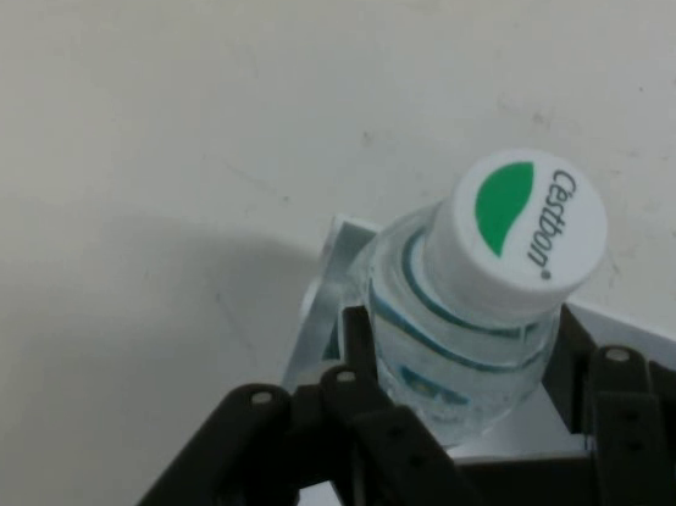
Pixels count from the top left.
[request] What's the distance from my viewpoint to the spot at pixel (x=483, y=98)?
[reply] 36.7 cm
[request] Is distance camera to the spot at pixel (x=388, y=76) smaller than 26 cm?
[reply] No
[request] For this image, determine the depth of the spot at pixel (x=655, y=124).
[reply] 36.9 cm
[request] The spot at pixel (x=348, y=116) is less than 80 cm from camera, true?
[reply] Yes
